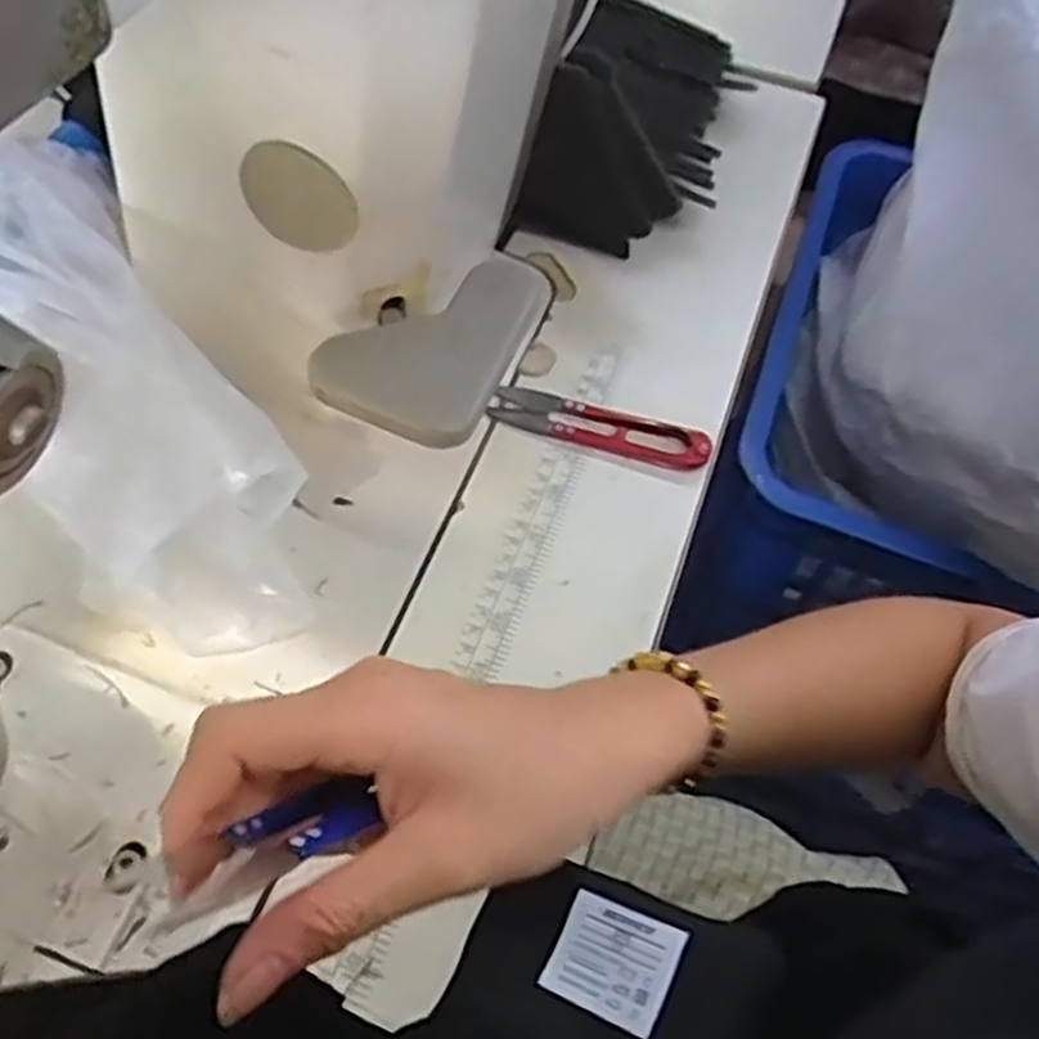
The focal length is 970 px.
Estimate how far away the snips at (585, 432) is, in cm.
50.0
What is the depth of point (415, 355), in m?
0.40
